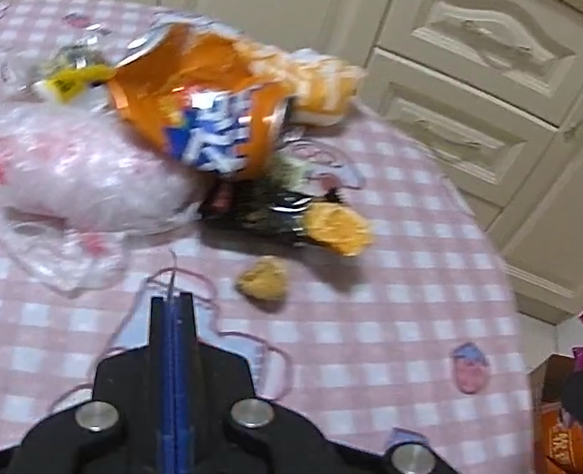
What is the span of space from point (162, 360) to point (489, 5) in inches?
34.02

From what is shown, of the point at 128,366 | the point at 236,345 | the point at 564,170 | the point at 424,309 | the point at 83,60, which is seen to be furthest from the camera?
the point at 564,170

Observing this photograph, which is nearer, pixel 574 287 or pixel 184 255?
pixel 184 255

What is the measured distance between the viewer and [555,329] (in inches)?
52.25

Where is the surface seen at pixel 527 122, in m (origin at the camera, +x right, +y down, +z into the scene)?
(0.466, -0.202, 0.909)

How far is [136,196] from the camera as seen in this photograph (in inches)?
9.71

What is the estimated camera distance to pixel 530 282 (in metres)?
1.214

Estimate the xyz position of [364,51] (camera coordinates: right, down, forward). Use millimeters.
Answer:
(141, -323, 879)

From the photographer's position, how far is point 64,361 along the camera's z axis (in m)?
0.210

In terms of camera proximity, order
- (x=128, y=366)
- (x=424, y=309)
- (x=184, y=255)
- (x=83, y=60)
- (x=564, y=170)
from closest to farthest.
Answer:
1. (x=128, y=366)
2. (x=184, y=255)
3. (x=424, y=309)
4. (x=83, y=60)
5. (x=564, y=170)

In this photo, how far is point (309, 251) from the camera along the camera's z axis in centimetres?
29.2

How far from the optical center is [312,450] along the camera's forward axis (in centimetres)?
7.9

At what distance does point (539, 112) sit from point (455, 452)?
2.718 ft

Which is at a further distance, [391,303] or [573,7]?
[573,7]

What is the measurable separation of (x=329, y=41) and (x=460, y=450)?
0.782 meters

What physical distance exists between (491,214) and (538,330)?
454 millimetres

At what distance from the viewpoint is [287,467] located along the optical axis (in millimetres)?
74

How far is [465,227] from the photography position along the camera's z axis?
1.130ft

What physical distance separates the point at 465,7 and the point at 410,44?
124 mm

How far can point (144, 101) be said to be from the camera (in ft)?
0.835

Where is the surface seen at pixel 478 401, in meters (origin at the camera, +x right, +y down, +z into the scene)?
(0.106, 0.089, 0.261)

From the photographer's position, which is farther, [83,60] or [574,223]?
[574,223]

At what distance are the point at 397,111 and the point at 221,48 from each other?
71.8 centimetres
